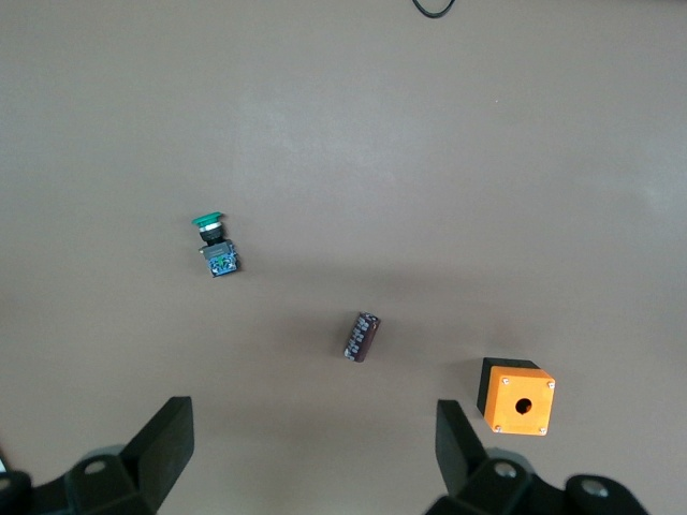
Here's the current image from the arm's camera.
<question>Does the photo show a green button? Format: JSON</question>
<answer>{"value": true}</answer>
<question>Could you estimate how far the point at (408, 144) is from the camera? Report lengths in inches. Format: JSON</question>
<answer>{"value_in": 21.2}</answer>
